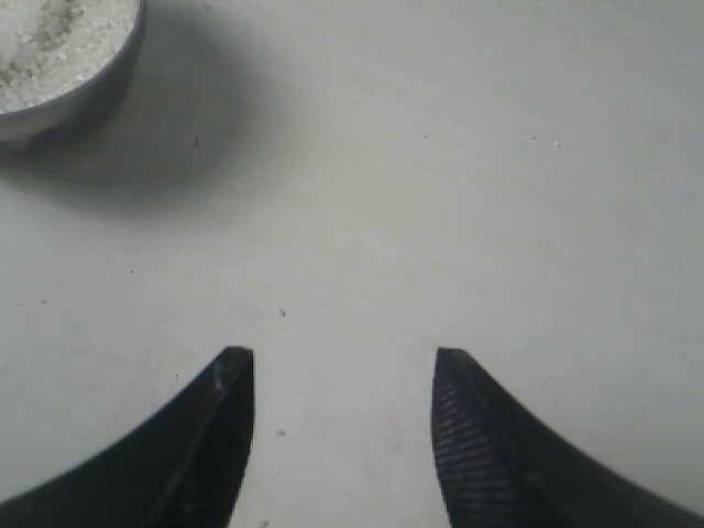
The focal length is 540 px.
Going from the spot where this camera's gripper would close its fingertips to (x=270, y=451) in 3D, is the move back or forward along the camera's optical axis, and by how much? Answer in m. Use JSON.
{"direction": "forward", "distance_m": 0.132}

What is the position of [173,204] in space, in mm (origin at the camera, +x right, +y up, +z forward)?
(-90, 19, 276)

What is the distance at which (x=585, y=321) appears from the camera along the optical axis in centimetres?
33.1

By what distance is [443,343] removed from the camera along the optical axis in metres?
0.297

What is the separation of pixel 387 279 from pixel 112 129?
0.164 m

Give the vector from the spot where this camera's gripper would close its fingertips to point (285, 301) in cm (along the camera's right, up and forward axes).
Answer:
(-3.3, 0.1, 15.7)

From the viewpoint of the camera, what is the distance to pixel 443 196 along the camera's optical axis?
329 millimetres

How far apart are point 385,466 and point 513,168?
200 millimetres

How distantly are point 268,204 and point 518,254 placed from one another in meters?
0.155

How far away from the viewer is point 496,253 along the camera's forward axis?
1.076 ft

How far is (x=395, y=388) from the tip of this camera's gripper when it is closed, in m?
0.168

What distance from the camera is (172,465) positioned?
72 millimetres

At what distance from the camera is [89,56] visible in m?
0.229

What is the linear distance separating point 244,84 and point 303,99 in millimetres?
34

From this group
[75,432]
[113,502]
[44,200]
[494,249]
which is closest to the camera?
[113,502]

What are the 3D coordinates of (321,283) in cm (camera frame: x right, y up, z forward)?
(-1.5, -2.2, 28.7)

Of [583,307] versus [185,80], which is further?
[583,307]

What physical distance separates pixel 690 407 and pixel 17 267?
37.8cm

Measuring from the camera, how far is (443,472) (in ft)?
0.359

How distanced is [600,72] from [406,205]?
0.679ft

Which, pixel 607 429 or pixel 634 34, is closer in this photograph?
pixel 607 429

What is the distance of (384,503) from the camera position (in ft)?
0.855

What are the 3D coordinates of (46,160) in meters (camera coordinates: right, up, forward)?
(-0.146, 0.039, 0.264)

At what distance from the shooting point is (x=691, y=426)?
32.9 centimetres

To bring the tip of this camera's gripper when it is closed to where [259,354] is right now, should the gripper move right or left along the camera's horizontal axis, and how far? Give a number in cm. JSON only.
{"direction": "left", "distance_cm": 4.4}

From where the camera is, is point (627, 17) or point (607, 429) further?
point (627, 17)

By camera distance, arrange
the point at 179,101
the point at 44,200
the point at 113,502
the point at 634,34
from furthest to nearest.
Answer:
the point at 634,34, the point at 179,101, the point at 44,200, the point at 113,502
